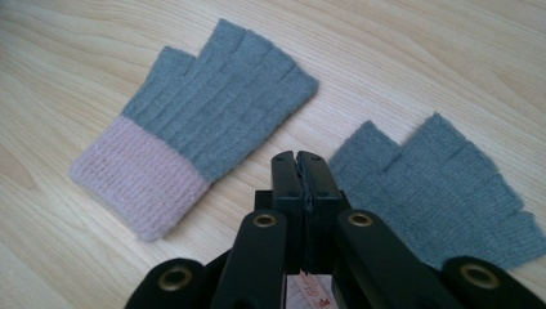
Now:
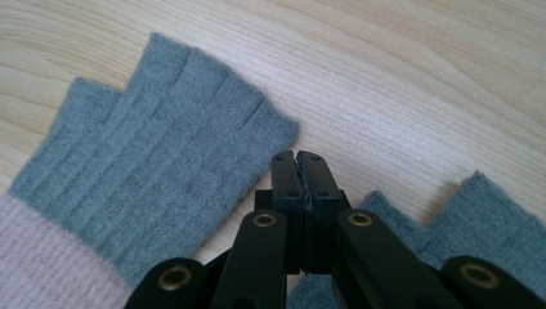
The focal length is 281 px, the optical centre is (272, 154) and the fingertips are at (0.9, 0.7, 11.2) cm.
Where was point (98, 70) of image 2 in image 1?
[178, 43]
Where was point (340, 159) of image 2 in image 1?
[345, 106]
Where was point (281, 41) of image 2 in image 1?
[308, 30]
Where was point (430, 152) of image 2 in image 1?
[406, 104]
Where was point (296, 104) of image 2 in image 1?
[317, 71]
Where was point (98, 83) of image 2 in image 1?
[180, 50]
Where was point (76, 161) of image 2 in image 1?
[165, 98]
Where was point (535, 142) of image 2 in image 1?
[478, 100]
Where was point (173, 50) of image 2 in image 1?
[234, 30]
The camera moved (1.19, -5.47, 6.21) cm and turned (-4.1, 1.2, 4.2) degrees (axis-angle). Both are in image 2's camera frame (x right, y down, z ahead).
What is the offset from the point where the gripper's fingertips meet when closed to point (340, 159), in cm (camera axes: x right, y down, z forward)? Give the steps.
Same point in image 1: (345, 106)
Lens distortion: small
Without the rotation = (345, 106) rotated by (4.1, -1.2, -4.2) degrees = (335, 80)
Shift in y = 80 - 159 = -79 px
Pixels from centre = 80 - 154 = -74 px
Depth = (focal length * move down - pixels from centre * move ahead) / shift = (281 * (-5.47) - (-74) * 6.21) / (-79) = (-1537.07 - (-459.54)) / (-79) = -1077.53 / (-79) = 13.6 cm
Right of the camera = (x - centre x) * depth / focal length = (340 - 272) * 13.6 / 281 = 3.3 cm
Down from the camera = (y - centre y) * depth / focal length = (159 - 154) * 13.6 / 281 = 0.2 cm
From the fingertips = (right, down, depth) - fingertips = (3.3, 0.2, 13.6) - (0.9, 0.7, 11.2) = (2.4, -0.5, 2.4) cm
Is that point where the fingertips would close? no
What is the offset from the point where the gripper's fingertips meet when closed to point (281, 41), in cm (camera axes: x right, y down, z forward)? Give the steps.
Same point in image 1: (308, 30)
Lens distortion: small
Without the rotation = (308, 30) rotated by (4.1, -1.2, -4.2) degrees = (293, 3)
Shift in y = 3 - 41 = -38 px
Pixels from centre = 3 - 154 = -151 px
Depth = (focal length * move down - pixels from centre * move ahead) / shift = (281 * (-5.47) - (-151) * 6.21) / (-38) = (-1537.07 - (-937.71)) / (-38) = -599.36 / (-38) = 15.8 cm
Right of the camera = (x - centre x) * depth / focal length = (281 - 272) * 15.8 / 281 = 0.5 cm
Down from the camera = (y - centre y) * depth / focal length = (41 - 154) * 15.8 / 281 = -6.4 cm
From the fingertips = (right, down, depth) - fingertips = (0.5, -6.4, 15.8) - (0.9, 0.7, 11.2) = (-0.4, -7.1, 4.6) cm
Is that point where the fingertips would close? no
